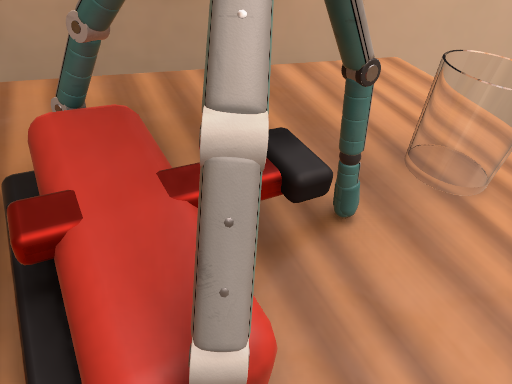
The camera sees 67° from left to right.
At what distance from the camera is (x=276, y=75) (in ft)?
1.39

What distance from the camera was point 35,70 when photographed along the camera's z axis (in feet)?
1.40

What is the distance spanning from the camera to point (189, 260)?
0.13m

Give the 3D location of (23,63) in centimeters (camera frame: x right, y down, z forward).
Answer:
(-25.1, -13.9, 41.8)

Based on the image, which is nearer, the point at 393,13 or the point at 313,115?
the point at 313,115

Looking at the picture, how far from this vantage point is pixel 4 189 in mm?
217

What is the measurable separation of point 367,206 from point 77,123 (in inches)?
7.31

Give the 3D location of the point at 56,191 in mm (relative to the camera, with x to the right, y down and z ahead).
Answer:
(-75, 0, 145)

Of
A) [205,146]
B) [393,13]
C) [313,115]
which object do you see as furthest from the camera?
[393,13]

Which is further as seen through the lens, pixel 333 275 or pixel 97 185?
pixel 333 275

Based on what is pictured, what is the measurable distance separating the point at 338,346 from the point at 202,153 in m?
0.14

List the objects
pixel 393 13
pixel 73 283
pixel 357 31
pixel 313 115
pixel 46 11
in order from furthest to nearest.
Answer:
pixel 393 13 → pixel 46 11 → pixel 313 115 → pixel 357 31 → pixel 73 283

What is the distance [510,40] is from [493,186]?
2.074 feet

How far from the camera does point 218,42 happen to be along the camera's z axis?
0.275 ft

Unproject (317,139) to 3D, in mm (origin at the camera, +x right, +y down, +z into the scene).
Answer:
(52, -44, 328)

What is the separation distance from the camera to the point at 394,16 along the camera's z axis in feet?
1.97

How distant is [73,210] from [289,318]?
111 millimetres

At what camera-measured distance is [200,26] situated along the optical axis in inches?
18.82

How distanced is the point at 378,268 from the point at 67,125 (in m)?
0.18

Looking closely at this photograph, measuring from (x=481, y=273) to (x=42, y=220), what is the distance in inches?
9.11

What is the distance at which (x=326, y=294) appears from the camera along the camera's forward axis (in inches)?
8.01

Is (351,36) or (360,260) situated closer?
(351,36)

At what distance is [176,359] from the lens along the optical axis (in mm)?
100
